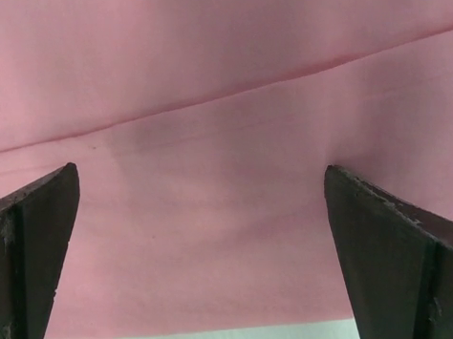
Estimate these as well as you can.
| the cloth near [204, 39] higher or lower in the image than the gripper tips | higher |
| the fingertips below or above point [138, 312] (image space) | above |
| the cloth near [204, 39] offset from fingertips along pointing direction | 4.2 cm |
